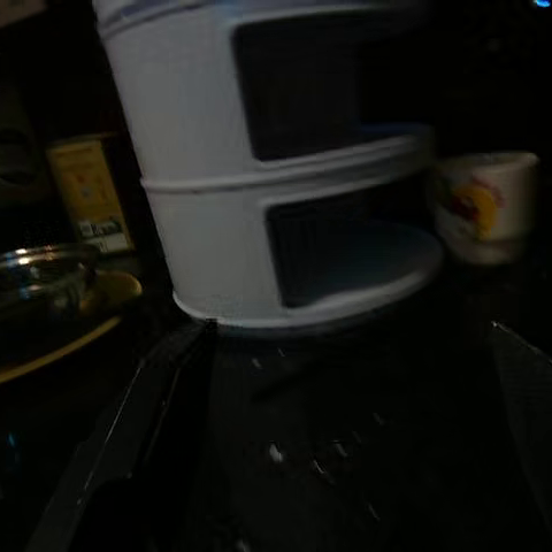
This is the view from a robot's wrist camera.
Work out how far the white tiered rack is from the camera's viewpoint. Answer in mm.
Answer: 286
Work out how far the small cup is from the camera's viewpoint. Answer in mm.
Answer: 370
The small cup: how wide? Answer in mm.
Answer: 81
